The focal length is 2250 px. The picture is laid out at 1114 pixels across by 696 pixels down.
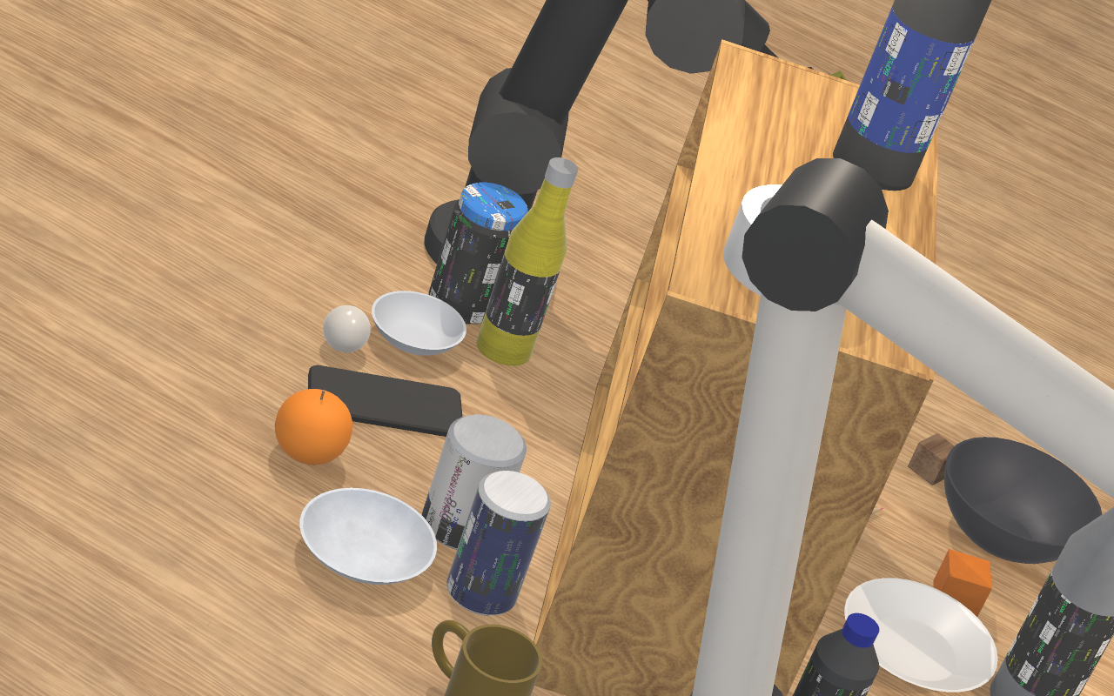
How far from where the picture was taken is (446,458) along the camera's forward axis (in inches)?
80.48

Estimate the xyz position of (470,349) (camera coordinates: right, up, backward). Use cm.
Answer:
(-9.1, -0.1, -235.2)

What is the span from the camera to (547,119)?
92.86 inches

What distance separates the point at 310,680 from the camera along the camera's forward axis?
189.3cm

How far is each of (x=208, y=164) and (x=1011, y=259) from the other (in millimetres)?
1028

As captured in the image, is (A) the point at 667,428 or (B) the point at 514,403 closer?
(A) the point at 667,428

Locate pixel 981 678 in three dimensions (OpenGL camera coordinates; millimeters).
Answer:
(399, -311, -2112)

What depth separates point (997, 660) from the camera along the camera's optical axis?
7.136 ft

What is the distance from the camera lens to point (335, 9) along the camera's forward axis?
2884 millimetres

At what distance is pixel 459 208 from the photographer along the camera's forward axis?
233.2 cm

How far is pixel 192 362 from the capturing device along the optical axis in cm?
220.2

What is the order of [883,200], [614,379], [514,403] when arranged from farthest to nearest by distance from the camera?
[514,403] → [614,379] → [883,200]

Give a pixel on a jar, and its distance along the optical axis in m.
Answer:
(475, 248), 2.328 m

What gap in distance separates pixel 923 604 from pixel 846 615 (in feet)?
0.35

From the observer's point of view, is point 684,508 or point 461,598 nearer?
point 684,508

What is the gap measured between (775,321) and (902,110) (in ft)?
1.66

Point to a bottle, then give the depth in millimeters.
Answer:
[528, 271], 2281 millimeters

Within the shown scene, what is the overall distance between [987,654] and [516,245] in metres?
0.61

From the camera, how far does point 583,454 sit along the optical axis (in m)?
2.25
